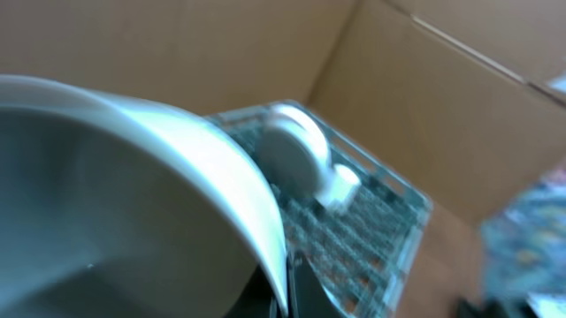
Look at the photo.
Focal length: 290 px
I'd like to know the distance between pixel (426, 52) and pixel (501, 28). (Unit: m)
Pixel (501, 28) lies at a distance from pixel (426, 52) of about 0.195 meters.
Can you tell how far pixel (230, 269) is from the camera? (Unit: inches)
Pixel (230, 269) has a depth from the camera of 4.6 inches.
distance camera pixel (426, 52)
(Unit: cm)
From where the picture was taken, pixel (426, 52) is about 91.3 centimeters away.
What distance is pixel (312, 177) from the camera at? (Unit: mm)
Measured from the camera, pixel (312, 177) is 541 millimeters away.
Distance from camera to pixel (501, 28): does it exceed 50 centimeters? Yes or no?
Yes
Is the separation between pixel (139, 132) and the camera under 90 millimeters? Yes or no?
Yes
